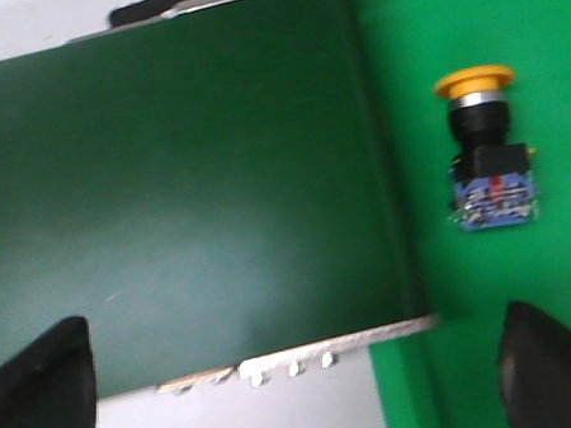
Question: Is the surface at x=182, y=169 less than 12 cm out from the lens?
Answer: No

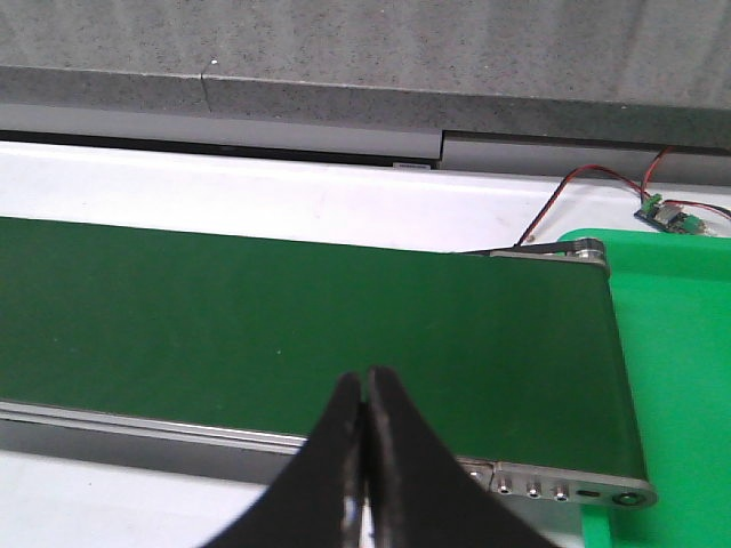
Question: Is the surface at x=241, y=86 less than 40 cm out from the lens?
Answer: No

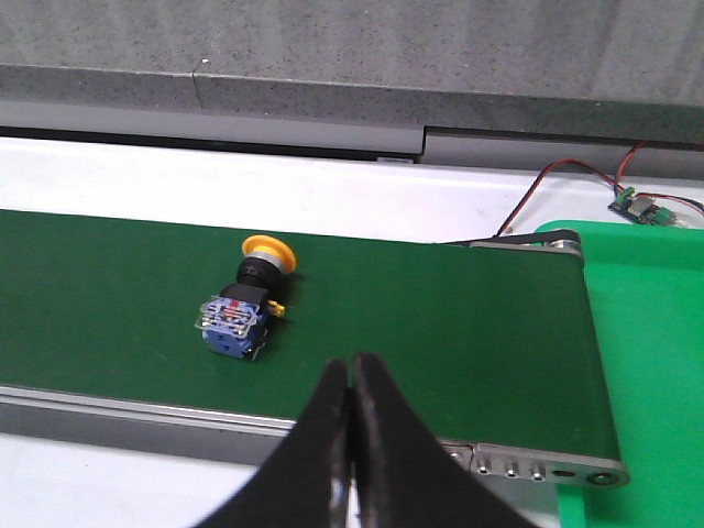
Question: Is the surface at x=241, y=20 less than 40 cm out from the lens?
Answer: No

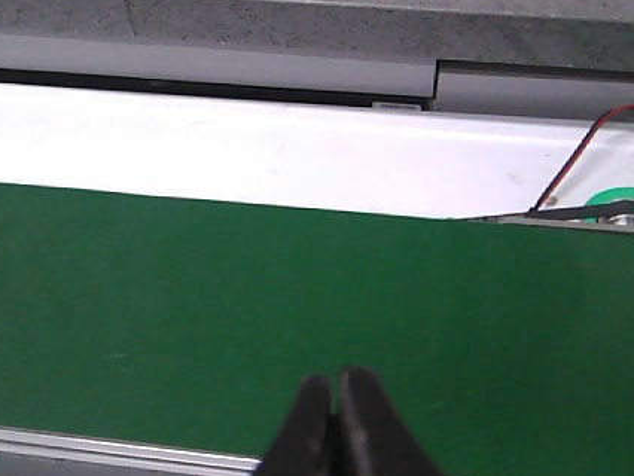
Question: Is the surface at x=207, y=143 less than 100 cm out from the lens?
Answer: Yes

